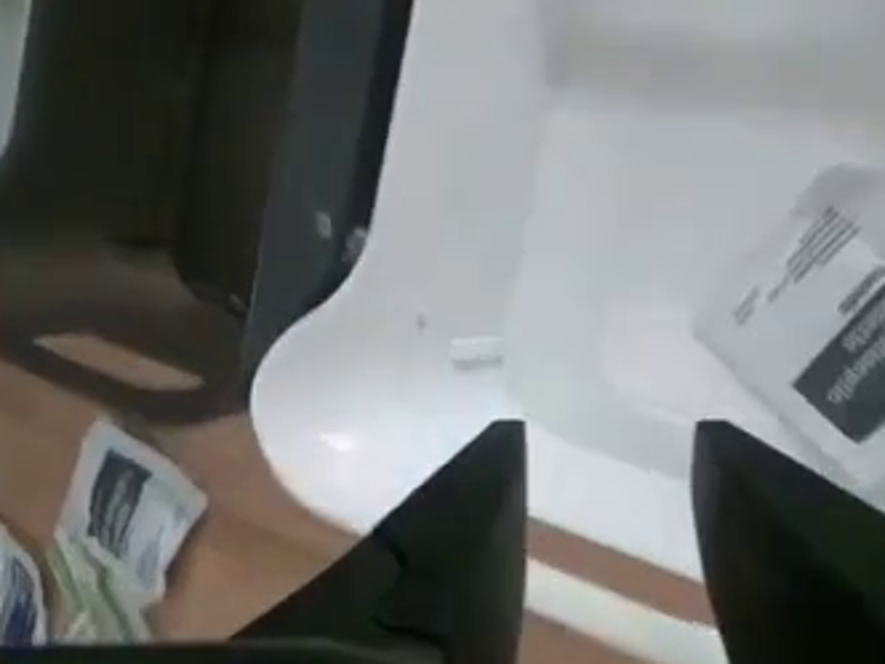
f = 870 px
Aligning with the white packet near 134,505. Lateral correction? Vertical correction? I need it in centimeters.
left by 15.0 centimetres / down by 11.1 centimetres
